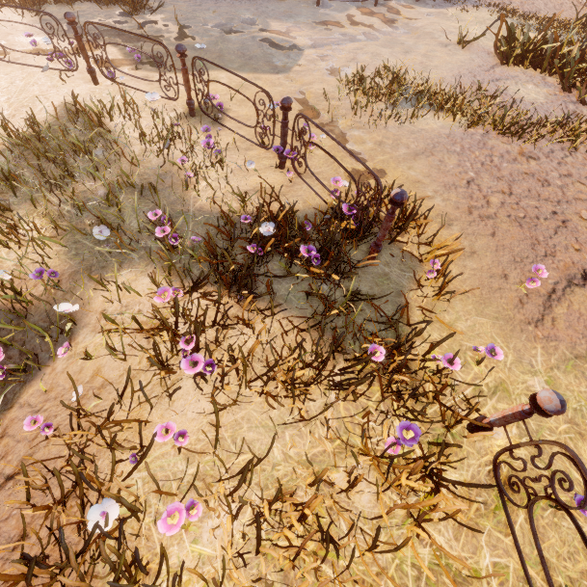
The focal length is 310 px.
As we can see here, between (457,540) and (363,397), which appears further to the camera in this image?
(363,397)

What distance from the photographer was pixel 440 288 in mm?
3277

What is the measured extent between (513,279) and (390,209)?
189cm

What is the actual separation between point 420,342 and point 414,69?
7133 millimetres

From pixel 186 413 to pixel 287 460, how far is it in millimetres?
938

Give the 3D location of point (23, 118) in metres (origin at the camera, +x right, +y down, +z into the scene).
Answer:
(-4.00, -2.60, 4.53)

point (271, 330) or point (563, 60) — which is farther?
point (563, 60)

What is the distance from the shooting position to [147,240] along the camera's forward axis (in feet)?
12.3

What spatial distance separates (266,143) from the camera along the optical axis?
4879 mm

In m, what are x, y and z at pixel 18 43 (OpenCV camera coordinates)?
(-5.58, -5.07, 6.19)

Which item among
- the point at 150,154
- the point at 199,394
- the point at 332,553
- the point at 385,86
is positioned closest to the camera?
the point at 332,553

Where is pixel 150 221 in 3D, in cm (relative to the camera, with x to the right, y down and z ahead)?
(-168, -85, 361)

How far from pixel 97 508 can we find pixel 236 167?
409cm

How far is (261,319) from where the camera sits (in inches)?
117

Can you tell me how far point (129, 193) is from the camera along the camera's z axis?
4.20 m

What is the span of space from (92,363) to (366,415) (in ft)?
8.48

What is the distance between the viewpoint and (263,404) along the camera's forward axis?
8.75 ft

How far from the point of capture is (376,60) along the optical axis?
716 cm

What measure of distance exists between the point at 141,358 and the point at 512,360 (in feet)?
12.0

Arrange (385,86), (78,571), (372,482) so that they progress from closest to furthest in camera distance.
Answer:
1. (78,571)
2. (372,482)
3. (385,86)

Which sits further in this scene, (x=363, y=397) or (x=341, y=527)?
(x=363, y=397)

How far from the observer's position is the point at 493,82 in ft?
22.7

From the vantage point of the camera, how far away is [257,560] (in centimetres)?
197
